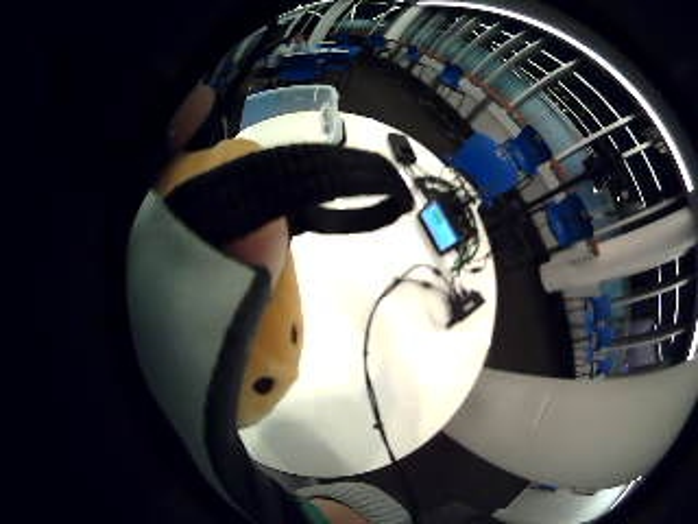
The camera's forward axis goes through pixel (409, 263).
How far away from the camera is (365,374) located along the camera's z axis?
0.27 metres
